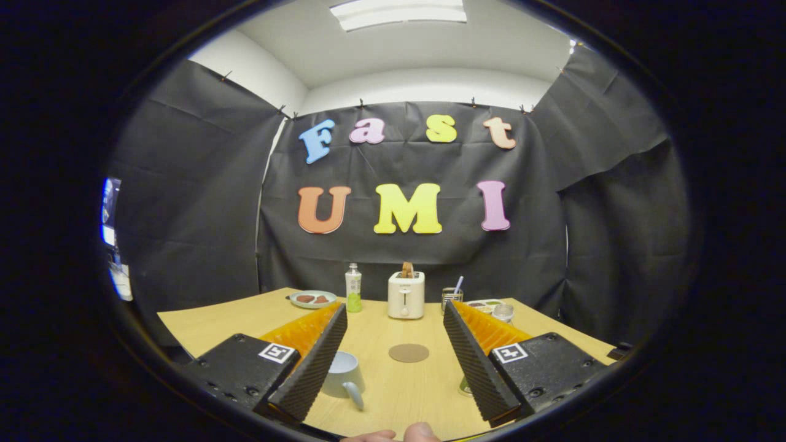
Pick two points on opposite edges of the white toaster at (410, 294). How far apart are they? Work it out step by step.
Real span ≈ 12.1 cm
Endpoints: (388, 294), (424, 295)
Span in pixels = √((424 − 388)² + (295 − 294)²) = 36 px
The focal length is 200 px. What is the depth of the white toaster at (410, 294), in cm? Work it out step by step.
Distance from the camera = focal length × real span ÷ span in pixels = 200 × 12.1 ÷ 36 = 67.2 cm
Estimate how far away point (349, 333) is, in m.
0.475
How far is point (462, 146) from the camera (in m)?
1.040
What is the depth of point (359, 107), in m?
1.167
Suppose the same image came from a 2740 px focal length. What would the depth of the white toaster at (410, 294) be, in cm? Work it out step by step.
Distance from the camera = focal length × real span ÷ span in pixels = 2740 × 12.1 ÷ 36 = 920.9 cm
